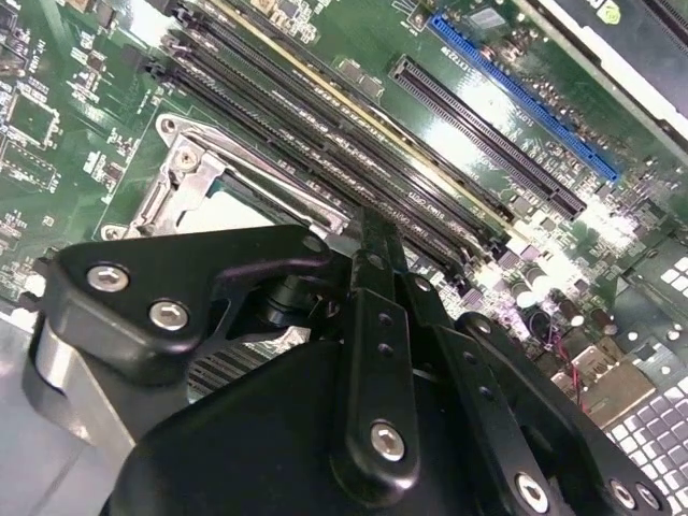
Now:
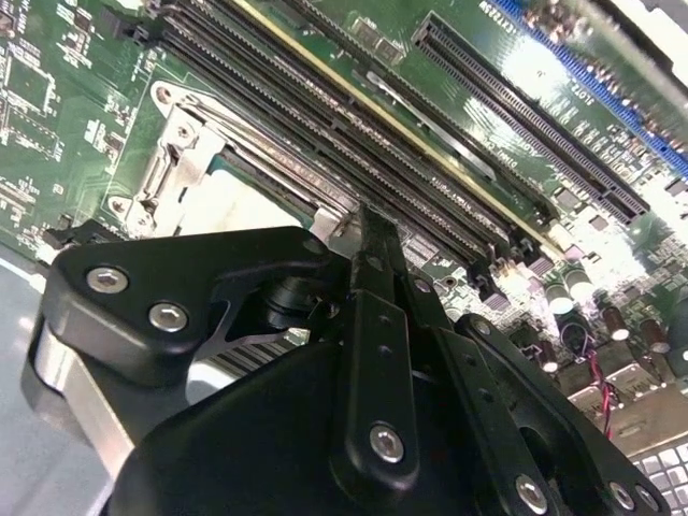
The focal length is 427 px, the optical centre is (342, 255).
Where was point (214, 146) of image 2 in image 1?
[214, 171]
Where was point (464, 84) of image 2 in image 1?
[434, 110]
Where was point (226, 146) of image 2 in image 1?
[225, 170]
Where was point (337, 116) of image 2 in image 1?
[327, 140]
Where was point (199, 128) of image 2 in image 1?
[201, 154]
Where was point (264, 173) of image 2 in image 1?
[260, 195]
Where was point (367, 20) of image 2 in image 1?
[351, 61]
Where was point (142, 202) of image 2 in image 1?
[138, 228]
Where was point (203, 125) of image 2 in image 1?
[205, 151]
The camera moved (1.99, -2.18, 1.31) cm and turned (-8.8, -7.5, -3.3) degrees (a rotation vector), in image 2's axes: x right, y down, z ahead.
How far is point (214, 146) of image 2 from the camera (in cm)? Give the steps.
Same point in image 1: (214, 171)
Lens distortion: small
Without the rotation = (214, 171) rotated by (8.8, 7.5, 3.3) degrees = (276, 98)
Disparity in x = 276 - 214 = 62 px
Pixels from centre = 276 - 342 = -66 px
Depth = (focal length * move right - pixels from centre * move ahead) / disparity = (427 * 1.99 - (-66) * 1.31) / 62 = (849.73 - (-86.46)) / 62 = 936.19 / 62 = 15.1 cm
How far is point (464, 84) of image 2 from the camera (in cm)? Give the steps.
Same point in image 1: (434, 110)
Lens distortion: small
Without the rotation = (434, 110) rotated by (8.8, 7.5, 3.3) degrees = (515, 32)
Disparity in y = 32 - 84 = -52 px
Pixels from centre = 32 - 255 = -223 px
Depth = (focal length * move down - pixels from centre * move ahead) / disparity = (427 * (-2.18) - (-223) * 1.31) / (-52) = (-930.86 - (-292.13)) / (-52) = -638.73 / (-52) = 12.3 cm
